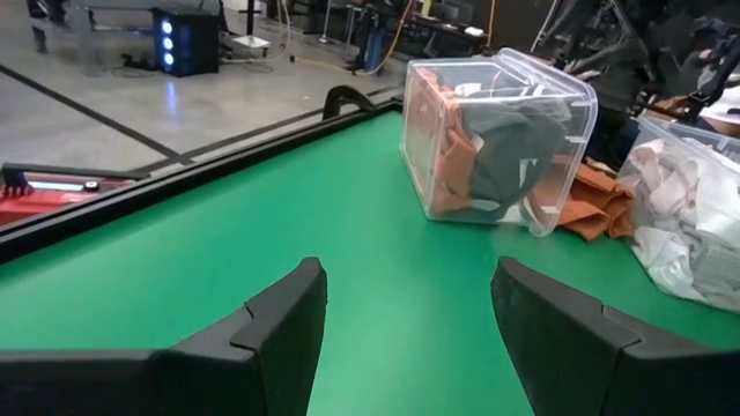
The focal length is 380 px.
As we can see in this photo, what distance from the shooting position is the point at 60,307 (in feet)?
0.85

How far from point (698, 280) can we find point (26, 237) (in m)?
0.65

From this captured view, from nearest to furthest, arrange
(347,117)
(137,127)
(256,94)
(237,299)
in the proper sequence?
(237,299) < (347,117) < (137,127) < (256,94)

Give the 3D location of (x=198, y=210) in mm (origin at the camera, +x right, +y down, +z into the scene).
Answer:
(-177, -1, 377)

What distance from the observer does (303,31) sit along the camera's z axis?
607.2 centimetres

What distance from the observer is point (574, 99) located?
367 millimetres

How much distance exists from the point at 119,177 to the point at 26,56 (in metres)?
2.92

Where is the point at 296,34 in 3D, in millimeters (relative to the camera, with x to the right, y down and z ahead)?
(-1226, -2828, 5930)

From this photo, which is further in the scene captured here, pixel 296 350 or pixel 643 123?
pixel 643 123

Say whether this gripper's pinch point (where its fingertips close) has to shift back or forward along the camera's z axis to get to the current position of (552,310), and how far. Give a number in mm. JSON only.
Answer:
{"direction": "back", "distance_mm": 35}

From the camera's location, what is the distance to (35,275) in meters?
0.27

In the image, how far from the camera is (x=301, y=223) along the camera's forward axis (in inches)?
15.72

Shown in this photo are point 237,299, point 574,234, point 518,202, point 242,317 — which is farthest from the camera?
point 574,234

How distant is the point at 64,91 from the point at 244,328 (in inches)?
134.09

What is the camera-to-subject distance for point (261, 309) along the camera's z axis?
7.3 cm

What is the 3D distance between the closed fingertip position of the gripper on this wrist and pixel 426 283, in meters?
0.26

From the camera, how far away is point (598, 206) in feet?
1.66

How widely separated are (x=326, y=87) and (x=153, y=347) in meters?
4.10

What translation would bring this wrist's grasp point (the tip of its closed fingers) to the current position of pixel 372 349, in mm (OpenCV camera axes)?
(-11, 86, 177)

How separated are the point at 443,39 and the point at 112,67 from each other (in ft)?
11.92

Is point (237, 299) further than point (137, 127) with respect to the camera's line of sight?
No

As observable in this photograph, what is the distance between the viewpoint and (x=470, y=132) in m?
0.39

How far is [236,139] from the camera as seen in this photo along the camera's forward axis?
2560 millimetres

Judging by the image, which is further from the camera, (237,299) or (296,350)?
(237,299)

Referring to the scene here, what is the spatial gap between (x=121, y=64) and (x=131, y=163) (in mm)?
1857

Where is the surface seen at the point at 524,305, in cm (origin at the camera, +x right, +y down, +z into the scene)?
(3.5, 2.2, 8.6)

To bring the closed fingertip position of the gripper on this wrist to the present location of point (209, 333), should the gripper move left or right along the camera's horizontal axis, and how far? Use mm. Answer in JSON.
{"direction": "left", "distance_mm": 38}
